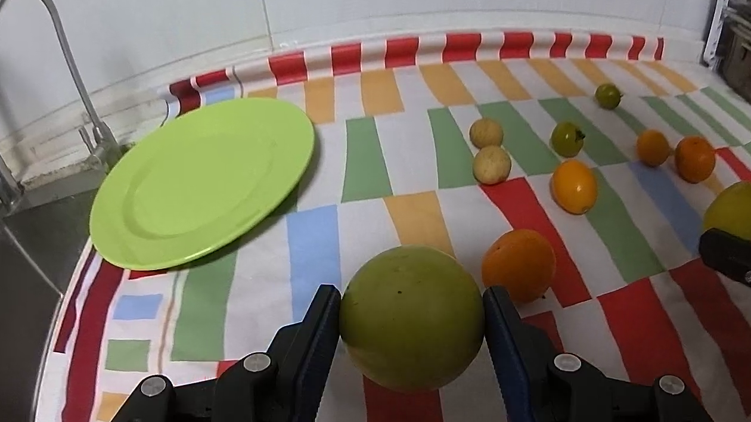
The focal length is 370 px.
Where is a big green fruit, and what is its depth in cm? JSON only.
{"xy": [410, 310], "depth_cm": 9.6}
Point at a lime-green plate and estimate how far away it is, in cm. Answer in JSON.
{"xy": [211, 173], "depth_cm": 28.5}
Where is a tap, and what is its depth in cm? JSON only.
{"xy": [105, 148], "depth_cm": 31.4}
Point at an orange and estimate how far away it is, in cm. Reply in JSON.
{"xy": [520, 261], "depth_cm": 17.5}
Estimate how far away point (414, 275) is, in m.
0.102
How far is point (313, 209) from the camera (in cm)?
25.2
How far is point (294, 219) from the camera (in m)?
0.246
